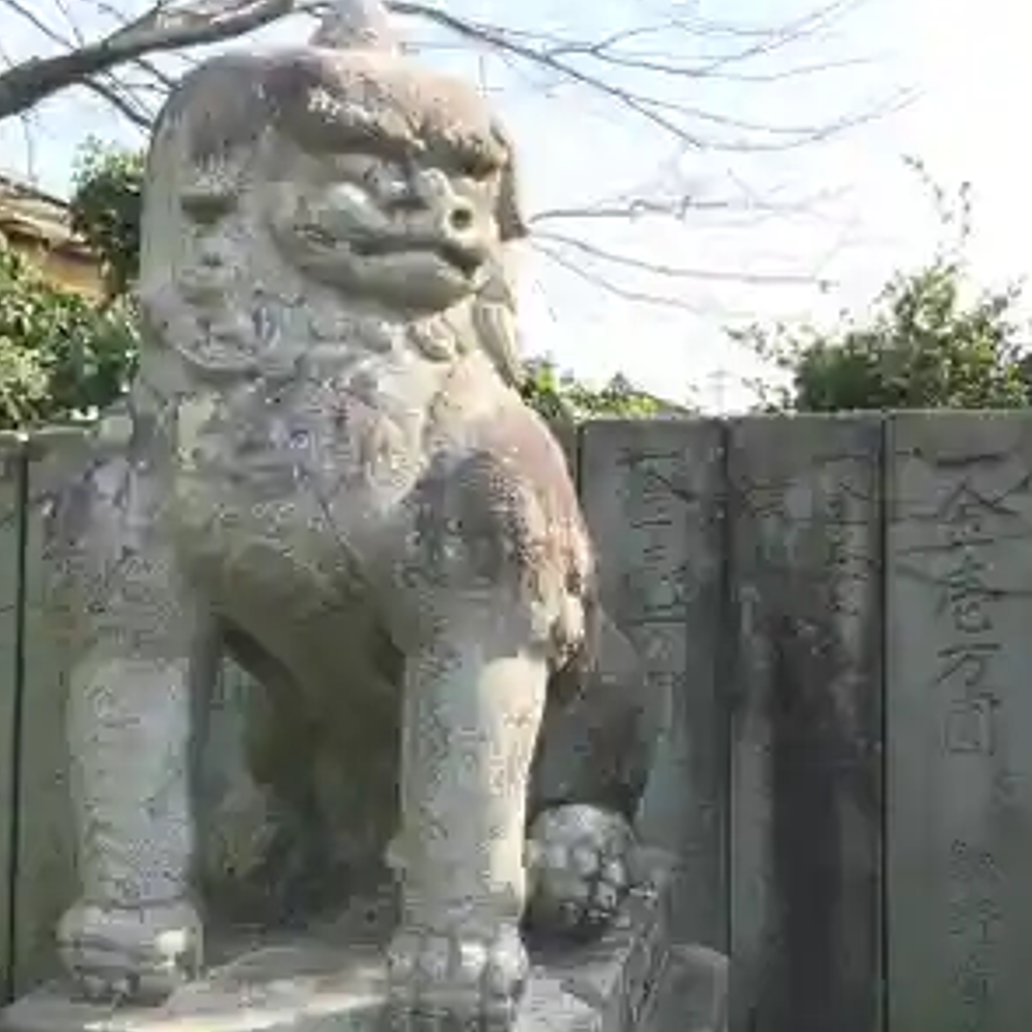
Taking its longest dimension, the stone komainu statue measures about 0.91 meters.
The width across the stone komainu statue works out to 0.46 meters.
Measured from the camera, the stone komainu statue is 2.12 meters away.
